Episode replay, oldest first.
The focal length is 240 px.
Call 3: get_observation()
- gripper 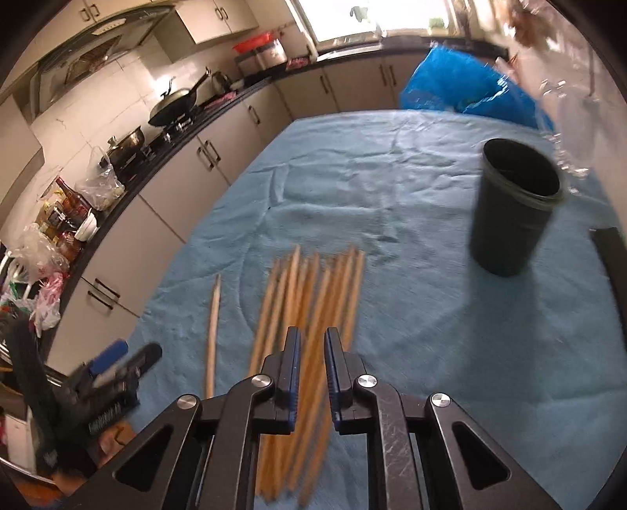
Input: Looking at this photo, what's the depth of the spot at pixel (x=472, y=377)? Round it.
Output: Approximately 14cm
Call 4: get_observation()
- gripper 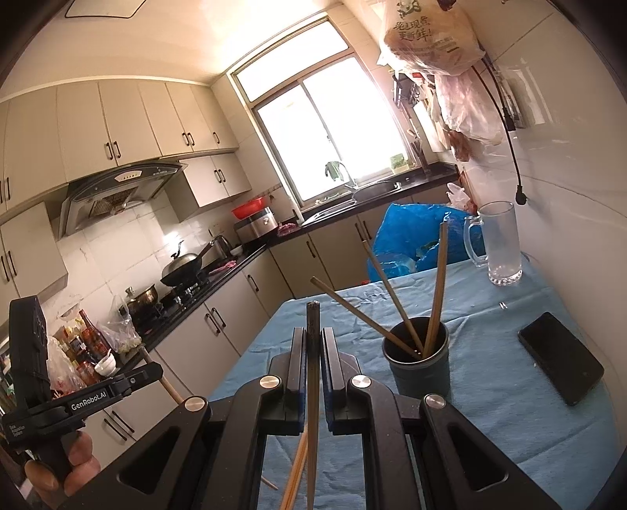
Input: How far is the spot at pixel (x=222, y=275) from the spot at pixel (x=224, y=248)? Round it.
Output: Approximately 62cm
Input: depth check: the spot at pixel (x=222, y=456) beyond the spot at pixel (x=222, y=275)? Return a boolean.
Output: False
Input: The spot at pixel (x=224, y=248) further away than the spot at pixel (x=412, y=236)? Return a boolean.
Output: True
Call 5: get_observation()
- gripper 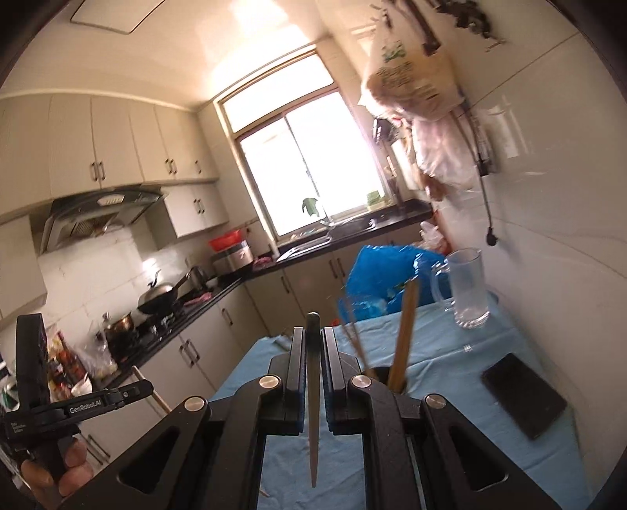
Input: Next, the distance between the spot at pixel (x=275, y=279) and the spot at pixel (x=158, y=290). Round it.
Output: Approximately 83cm
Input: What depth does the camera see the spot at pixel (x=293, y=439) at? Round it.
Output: Approximately 34cm
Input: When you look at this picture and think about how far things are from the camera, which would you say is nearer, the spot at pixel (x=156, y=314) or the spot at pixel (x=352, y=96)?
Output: The spot at pixel (x=156, y=314)
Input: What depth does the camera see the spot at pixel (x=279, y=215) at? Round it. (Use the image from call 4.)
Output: Approximately 227cm
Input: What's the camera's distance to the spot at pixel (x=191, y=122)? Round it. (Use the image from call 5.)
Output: Approximately 187cm
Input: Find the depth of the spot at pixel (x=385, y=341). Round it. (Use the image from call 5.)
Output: Approximately 51cm
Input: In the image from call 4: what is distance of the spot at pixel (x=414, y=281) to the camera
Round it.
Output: Approximately 54cm
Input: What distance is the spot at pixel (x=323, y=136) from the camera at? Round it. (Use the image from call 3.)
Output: Approximately 43cm
